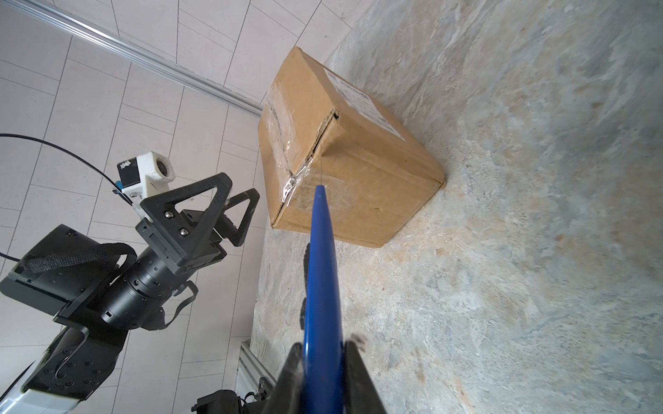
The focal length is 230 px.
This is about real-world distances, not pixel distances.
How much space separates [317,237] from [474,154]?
217 mm

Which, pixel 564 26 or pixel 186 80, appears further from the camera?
pixel 186 80

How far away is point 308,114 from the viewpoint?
21.0 cm

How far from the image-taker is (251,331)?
2.504 ft

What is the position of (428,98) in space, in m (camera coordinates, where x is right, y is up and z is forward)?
(0.140, 0.150, 0.296)

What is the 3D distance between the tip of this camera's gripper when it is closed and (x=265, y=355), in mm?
560

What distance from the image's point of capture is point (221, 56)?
2.103 feet

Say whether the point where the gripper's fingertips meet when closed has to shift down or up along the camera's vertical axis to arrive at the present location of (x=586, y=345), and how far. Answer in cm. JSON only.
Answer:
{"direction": "down", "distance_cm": 2.4}

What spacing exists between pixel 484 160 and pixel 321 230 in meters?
0.208

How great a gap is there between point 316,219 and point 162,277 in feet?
0.743

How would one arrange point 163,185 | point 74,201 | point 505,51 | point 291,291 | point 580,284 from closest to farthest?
point 580,284
point 505,51
point 163,185
point 291,291
point 74,201

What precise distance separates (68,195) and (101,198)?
0.061m

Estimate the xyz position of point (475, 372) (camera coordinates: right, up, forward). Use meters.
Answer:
(0.137, -0.121, 0.202)

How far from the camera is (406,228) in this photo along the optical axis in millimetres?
289

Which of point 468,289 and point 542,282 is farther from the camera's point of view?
point 468,289

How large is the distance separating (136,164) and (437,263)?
0.354 metres

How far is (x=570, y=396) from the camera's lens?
0.155 meters

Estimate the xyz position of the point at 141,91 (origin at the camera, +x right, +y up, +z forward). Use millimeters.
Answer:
(-505, 355, 661)

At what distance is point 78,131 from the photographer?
59.2cm

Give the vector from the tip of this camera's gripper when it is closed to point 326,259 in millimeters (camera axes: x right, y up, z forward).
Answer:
(4, 36, 4)

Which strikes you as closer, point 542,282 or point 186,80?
point 542,282

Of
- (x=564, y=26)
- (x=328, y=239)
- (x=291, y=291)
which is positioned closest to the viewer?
(x=328, y=239)

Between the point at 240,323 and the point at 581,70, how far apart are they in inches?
32.80

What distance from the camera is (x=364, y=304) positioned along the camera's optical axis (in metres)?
0.328

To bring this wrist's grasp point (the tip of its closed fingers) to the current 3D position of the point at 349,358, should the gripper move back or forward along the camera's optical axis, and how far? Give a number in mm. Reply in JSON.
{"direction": "back", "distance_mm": 18}

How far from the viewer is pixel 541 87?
19.9 cm

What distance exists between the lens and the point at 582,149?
171mm
